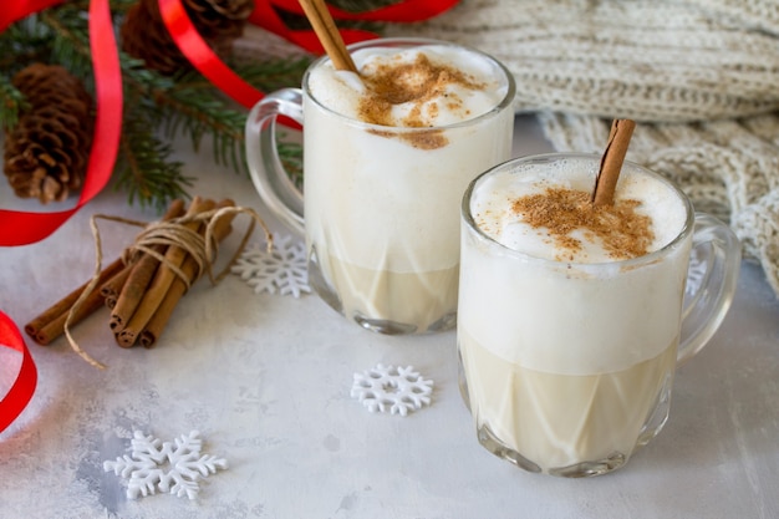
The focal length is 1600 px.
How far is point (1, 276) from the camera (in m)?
0.685
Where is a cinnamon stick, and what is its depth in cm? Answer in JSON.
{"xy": [181, 284], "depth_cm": 67.0}
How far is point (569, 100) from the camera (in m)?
0.782
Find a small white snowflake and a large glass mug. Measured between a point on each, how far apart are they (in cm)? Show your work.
Small white snowflake: pixel (164, 466), depth: about 58.7 cm
Large glass mug: pixel (584, 332), depth: about 54.2 cm
Difference in the image plane: about 15.7 cm
Depth difference = 58.7 - 54.2 = 4.5 cm
Distance = sqrt(difference in the image plane^2 + depth difference^2) = sqrt(15.7^2 + 4.5^2) = 16.3 cm
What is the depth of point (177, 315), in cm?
66.7
